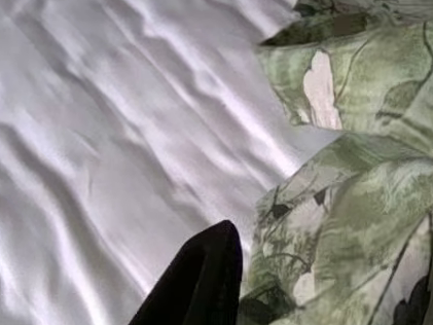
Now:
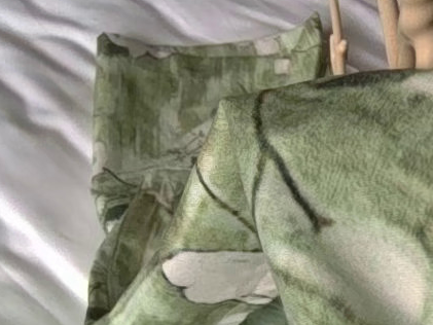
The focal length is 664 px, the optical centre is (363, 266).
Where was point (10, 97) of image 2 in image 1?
[252, 29]
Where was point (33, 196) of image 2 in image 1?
[270, 112]
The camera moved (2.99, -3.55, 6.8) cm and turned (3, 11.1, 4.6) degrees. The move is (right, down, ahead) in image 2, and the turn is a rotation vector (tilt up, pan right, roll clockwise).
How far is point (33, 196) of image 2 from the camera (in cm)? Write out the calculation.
Match in image 1: (270, 112)
Lens distortion: small
Corrected for the turn = (270, 112) rotated by (-3, -11.1, -4.6) degrees = (124, 155)
Parallax in x = 124 - 33 = 91 px
Pixels from centre = 124 - 363 = -239 px
Depth = (focal length * move right - pixels from centre * move ahead) / parallax = (664 * 2.99 - (-239) * 6.8) / 91 = (1985.36 - (-1625.2)) / 91 = 3610.56 / 91 = 39.7 cm
